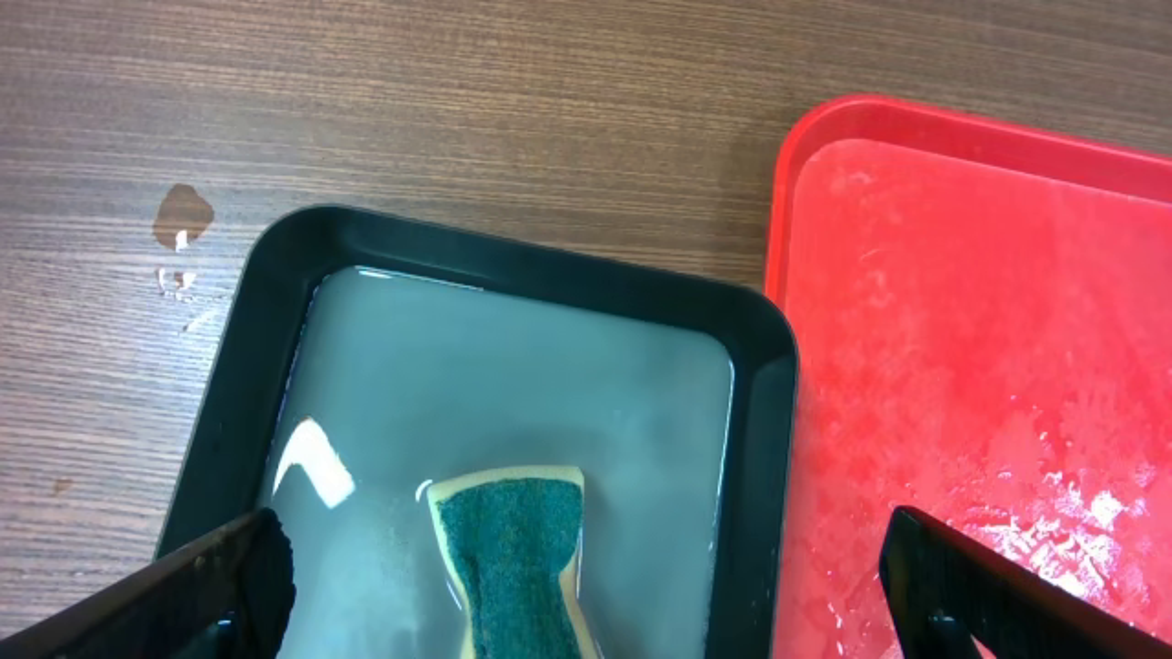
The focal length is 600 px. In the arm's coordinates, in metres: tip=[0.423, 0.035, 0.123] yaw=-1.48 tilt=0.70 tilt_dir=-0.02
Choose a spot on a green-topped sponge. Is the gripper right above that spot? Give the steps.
Green-topped sponge: pixel (506, 511)
Where the gripper would land: (555, 506)
Error right in the image ≈ -0.016 m
Error up in the image ≈ -0.002 m
Image right, in the arm's axes = (cos(yaw), sin(yaw)) = (cos(-1.48), sin(-1.48)) = (0.091, -0.996)
Image up, in the arm's axes = (-sin(yaw), cos(yaw)) = (0.996, 0.091)
Move = error right × image right + error up × image up = -0.016 × (0.091, -0.996) + (-0.002) × (0.996, 0.091) = (-0.003, 0.016) m
Goal = tip + move = (0.423, 0.035) + (-0.003, 0.016) = (0.420, 0.051) m
Distance to move = √((-0.003)² + 0.016²) = 0.016 m
Lined up (within 0.02 m)? 0.016 < 0.02, so yes
